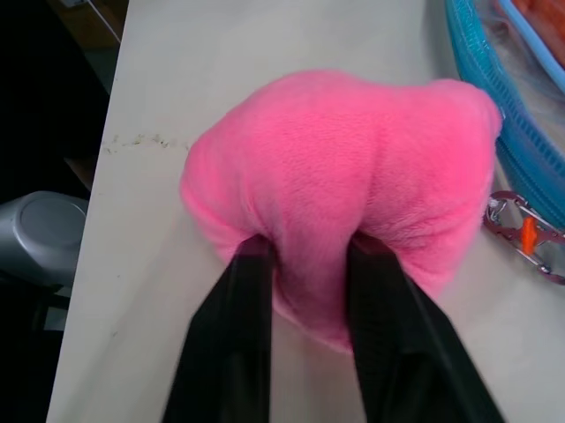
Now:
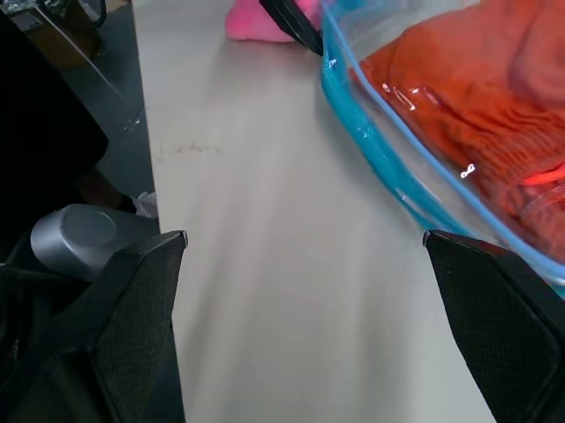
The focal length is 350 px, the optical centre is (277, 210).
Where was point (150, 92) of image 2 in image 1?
[122, 63]
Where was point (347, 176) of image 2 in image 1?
hidden
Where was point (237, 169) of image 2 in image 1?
hidden
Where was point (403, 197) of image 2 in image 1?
moved
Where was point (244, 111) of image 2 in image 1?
[233, 96]
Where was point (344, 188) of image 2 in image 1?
hidden
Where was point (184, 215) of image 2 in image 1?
[118, 237]
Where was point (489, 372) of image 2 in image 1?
on the gripper
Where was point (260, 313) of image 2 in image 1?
out of view
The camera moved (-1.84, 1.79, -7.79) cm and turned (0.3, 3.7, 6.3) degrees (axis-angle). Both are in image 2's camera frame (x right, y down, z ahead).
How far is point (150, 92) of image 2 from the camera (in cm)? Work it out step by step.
Match in image 1: (122, 63)
Lens distortion: small
Corrected for the turn = (122, 63) rotated by (-0.3, -3.7, -6.3) degrees = (79, 80)
Disparity in x = 79 − 150 = -71 px
Pixels from centre = 79 − 277 = -198 px
Depth = (focal length × move right − pixels from centre × move ahead) / disparity = (350 × (-1.84) − (-198) × (-7.79)) / (-71) = (-644 − 1542.42) / (-71) = -2186.42 / (-71) = 30.8 cm
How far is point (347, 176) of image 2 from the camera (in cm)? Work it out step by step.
Match in image 1: hidden, so can't triangulate
Depth by eye ≈ 21.2 cm
